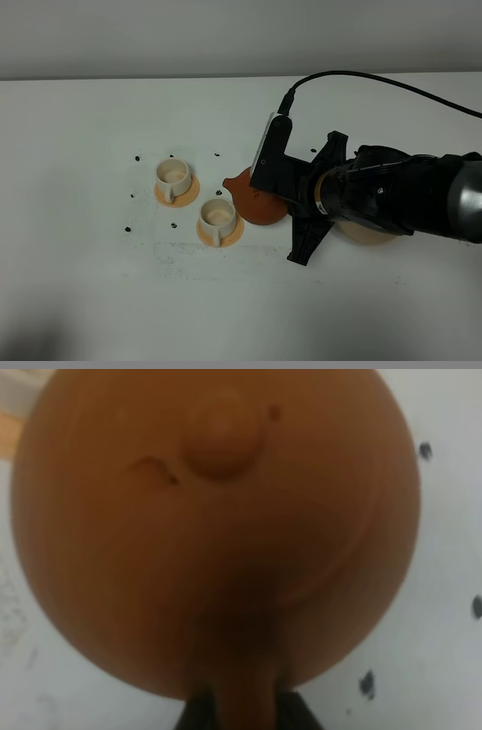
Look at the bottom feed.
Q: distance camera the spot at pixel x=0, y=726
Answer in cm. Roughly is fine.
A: 19
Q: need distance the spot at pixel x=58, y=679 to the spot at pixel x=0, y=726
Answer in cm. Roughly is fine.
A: 2
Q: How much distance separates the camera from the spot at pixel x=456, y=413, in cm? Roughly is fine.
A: 29
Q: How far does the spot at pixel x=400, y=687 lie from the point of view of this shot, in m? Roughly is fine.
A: 0.26
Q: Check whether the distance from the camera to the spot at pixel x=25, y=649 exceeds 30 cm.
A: no
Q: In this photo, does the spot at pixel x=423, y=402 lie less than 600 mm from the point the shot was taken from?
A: yes
